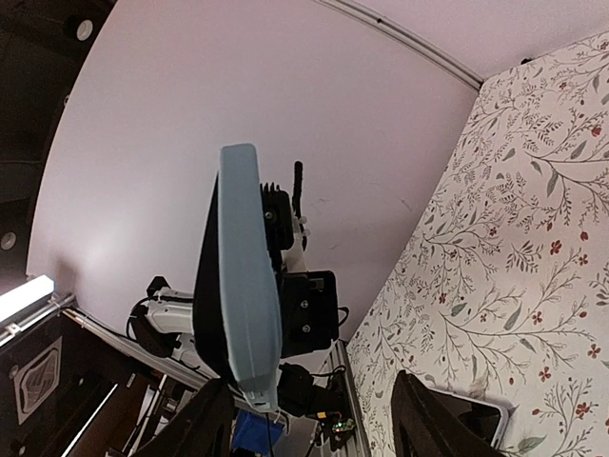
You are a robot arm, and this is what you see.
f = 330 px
The Euclidean distance from the gripper fingertips to the phone @ (485,418) is 10.6 in.
